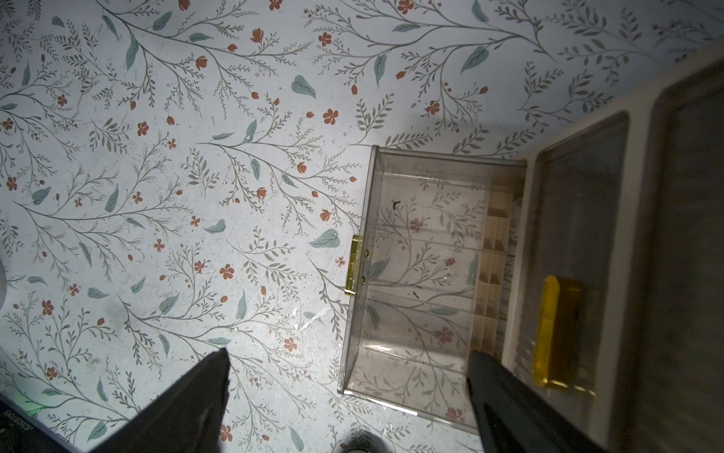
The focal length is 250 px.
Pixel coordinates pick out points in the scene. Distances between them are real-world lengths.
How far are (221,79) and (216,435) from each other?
1.059 feet

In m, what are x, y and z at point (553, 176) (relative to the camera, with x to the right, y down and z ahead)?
(0.119, -0.025, 0.149)

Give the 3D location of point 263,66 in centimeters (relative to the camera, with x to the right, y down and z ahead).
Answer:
(-10.0, -16.5, 28.8)

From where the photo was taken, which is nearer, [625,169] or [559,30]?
[625,169]

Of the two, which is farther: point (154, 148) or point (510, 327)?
point (154, 148)

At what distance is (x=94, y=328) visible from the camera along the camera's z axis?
31.2 centimetres

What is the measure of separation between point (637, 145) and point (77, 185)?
507 millimetres

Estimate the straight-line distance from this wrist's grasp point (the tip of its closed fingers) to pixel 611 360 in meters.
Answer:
0.096

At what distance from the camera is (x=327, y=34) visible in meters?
0.277

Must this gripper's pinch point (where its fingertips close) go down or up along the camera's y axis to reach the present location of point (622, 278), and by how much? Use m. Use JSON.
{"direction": "up", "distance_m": 0.031}

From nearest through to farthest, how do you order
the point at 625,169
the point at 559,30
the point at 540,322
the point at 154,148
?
the point at 625,169 < the point at 540,322 < the point at 559,30 < the point at 154,148

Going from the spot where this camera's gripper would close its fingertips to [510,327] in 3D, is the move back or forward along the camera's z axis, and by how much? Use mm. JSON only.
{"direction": "forward", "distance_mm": 72}

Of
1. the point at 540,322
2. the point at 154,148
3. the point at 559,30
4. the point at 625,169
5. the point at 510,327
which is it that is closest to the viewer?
the point at 625,169

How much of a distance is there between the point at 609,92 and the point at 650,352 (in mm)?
258

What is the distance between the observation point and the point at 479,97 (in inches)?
9.98

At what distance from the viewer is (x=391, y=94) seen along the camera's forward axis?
0.266 m

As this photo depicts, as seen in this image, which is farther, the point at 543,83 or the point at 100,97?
the point at 100,97

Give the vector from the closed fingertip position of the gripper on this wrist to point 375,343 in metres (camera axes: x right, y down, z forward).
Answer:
(0.024, 0.066, 0.167)

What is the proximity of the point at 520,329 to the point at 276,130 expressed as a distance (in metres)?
0.277

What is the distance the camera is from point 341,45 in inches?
10.82

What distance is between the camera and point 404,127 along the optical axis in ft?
0.864

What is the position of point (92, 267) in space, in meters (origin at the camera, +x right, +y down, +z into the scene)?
(-0.320, 0.053, 0.314)

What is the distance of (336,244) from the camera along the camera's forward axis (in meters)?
0.272

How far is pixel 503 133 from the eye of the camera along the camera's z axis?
25.0 cm

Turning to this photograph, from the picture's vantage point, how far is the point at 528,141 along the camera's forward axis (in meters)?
0.246

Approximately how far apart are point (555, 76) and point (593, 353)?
0.248 metres

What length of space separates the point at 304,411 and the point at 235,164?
26.5 centimetres
